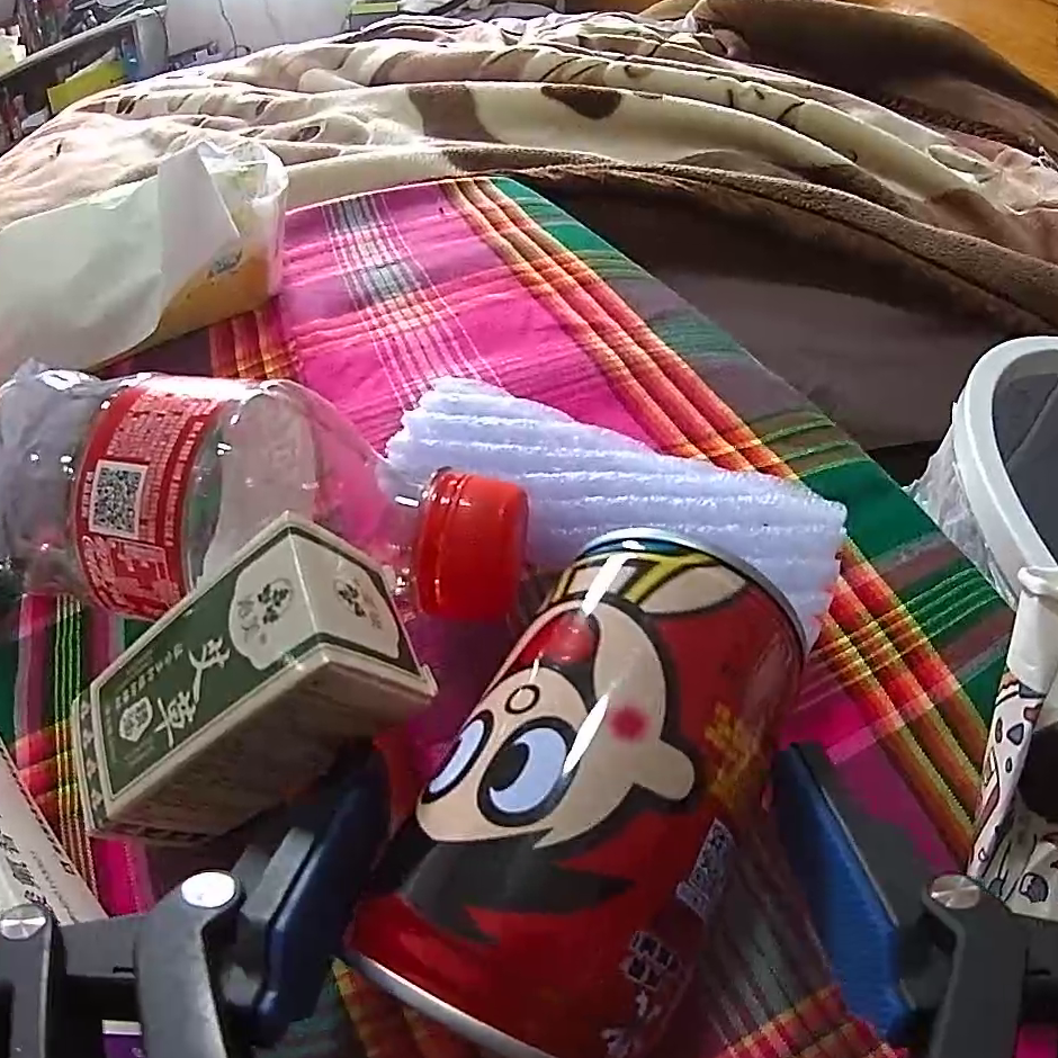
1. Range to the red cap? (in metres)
0.134 metres
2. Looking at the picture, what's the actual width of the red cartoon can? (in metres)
0.047 metres
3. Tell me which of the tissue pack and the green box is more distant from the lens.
the tissue pack
